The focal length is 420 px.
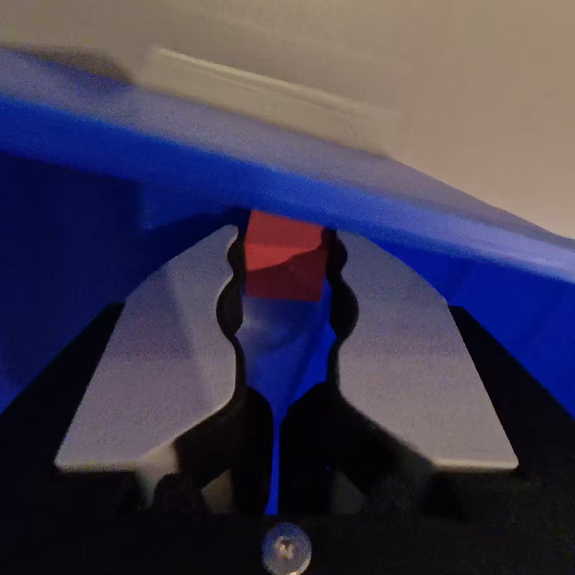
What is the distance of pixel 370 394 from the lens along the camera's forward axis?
75 millimetres

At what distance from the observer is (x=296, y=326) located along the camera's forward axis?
0.608 ft

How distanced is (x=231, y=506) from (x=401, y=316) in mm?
157

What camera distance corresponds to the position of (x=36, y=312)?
6.11 inches

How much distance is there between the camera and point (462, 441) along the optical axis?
0.07m

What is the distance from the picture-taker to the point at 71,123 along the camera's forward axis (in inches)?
1.74

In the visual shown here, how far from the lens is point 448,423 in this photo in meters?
0.07

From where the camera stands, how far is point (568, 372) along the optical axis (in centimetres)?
9.2

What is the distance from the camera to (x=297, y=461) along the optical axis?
19.6 centimetres

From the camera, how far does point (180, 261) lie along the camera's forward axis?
10.7 centimetres

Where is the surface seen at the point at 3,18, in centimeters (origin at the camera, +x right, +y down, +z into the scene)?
(-7.6, -7.2, 10.7)

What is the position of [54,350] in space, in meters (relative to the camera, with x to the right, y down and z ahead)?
(-0.090, 0.023, 0.166)

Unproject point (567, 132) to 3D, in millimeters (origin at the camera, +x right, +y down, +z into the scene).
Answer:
(109, -61, 160)
